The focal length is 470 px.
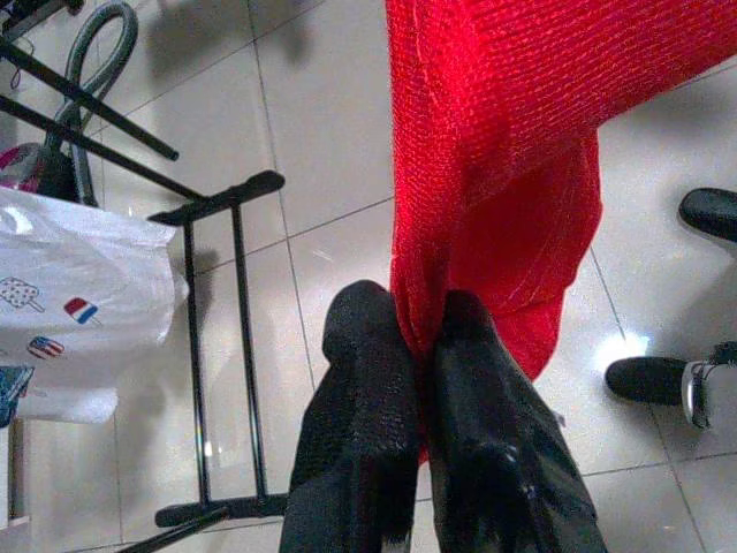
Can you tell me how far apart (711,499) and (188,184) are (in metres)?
1.07

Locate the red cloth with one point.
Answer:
[495,138]

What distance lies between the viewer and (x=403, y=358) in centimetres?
6.9

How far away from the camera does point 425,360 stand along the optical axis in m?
0.07

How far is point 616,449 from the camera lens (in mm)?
647

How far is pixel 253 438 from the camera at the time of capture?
867mm

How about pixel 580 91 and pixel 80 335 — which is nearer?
pixel 580 91

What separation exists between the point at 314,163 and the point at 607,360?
24.32 inches

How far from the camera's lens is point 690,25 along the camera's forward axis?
6.2 cm

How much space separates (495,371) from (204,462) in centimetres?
97.3

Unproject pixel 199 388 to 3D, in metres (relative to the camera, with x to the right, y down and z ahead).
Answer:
(-0.339, 0.216, 0.939)

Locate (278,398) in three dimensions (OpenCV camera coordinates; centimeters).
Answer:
(-16.9, 21.6, 86.5)

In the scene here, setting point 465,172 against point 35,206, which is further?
point 35,206

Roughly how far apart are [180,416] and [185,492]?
5.69 inches

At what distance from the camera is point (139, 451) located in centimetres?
97.6

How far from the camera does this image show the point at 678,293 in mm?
658

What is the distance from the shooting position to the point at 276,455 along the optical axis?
2.775 ft

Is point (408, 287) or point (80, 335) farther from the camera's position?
point (80, 335)
